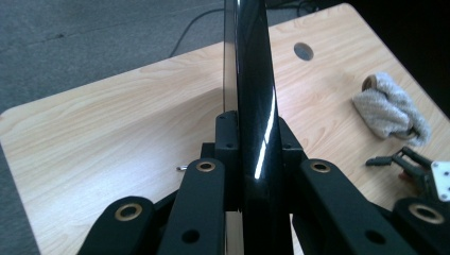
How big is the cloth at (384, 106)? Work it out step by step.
Physical size ≈ 14.8 cm
Edge pixels: (363, 85), (422, 145)
Size in the image = sqrt((422 - 363)^2 + (145 - 85)^2) = 84 px
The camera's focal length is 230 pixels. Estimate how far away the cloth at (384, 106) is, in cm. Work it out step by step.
Distance = focal length * physical size / size in the image = 230 * 14.8 / 84 = 40.5 cm
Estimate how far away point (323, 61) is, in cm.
51.1
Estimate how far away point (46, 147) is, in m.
0.314
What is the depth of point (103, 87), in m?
0.365
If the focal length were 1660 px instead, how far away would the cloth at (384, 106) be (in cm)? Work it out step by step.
Distance = focal length * physical size / size in the image = 1660 * 14.8 / 84 = 292.5 cm
